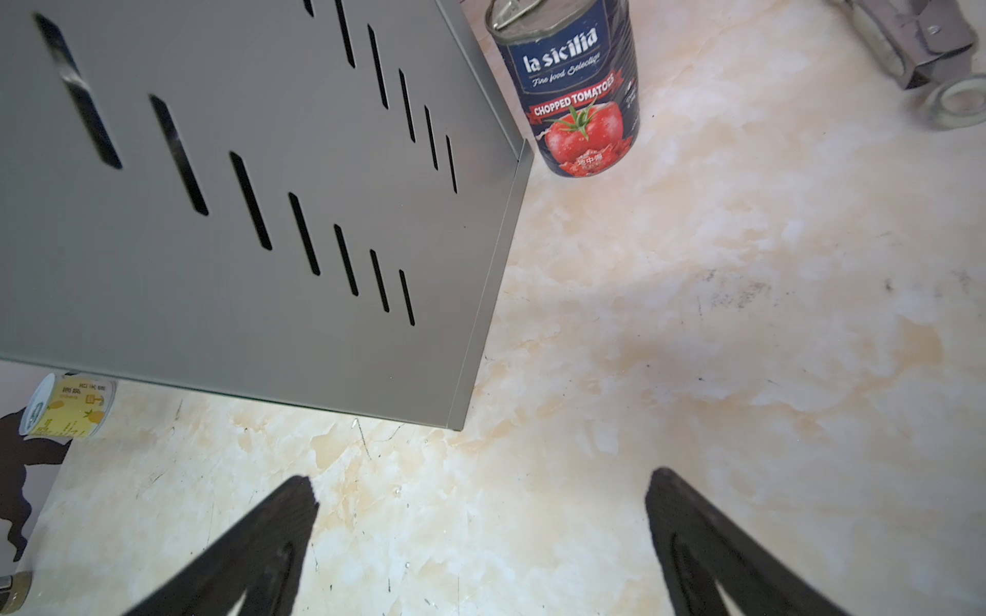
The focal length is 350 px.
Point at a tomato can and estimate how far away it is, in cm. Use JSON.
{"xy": [563, 41], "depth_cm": 17.3}
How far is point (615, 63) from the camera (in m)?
0.19
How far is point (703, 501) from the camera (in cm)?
7.7
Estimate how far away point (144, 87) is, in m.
0.09
